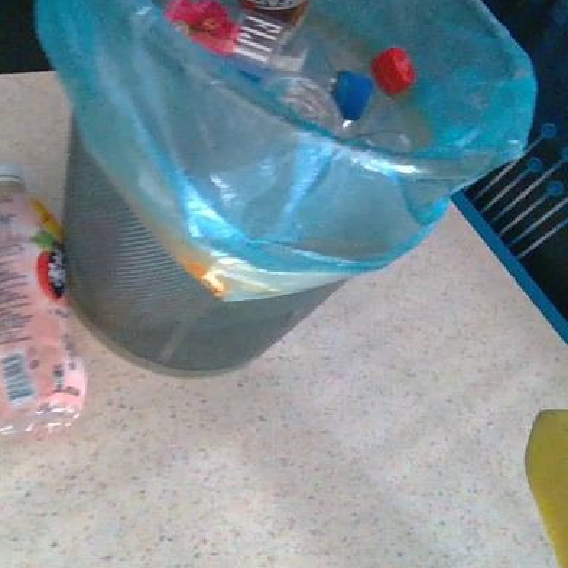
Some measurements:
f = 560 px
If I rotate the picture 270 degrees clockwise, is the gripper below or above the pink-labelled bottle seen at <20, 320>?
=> Above.
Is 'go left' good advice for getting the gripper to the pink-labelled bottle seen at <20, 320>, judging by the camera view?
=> Yes.
